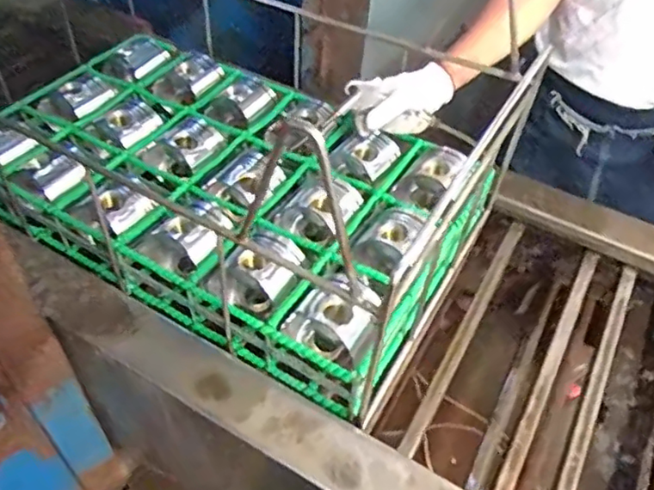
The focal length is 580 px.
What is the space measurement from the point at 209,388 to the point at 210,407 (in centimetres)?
2.4

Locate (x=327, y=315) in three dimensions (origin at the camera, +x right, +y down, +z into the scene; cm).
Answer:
(0.0, 9.1, 75.8)

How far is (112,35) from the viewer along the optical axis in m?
1.28

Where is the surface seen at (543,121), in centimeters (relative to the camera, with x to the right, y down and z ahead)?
(38.0, -21.7, 104.0)

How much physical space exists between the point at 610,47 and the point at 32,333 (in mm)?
956

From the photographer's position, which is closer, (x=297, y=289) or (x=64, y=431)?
(x=297, y=289)

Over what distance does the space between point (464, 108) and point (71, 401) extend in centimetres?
88.0

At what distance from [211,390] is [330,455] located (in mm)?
166

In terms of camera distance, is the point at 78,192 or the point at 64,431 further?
the point at 64,431

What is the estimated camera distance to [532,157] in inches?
42.37

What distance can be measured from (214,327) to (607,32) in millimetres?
752

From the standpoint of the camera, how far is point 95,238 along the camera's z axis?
2.881 ft

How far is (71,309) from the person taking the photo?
83.0cm

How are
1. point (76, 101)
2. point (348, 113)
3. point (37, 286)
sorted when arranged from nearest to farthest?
point (37, 286) < point (348, 113) < point (76, 101)

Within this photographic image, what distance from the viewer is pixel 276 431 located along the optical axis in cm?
71.1

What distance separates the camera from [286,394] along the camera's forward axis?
0.76 meters

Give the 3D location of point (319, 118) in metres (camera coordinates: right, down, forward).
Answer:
(-0.013, -0.220, 1.012)

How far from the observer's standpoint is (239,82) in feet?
3.58

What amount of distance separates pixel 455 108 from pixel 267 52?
1.329 feet

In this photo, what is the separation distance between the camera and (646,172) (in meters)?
1.03

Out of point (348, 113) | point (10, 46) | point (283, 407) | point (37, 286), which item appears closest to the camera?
point (283, 407)

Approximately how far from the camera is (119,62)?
1.16 m
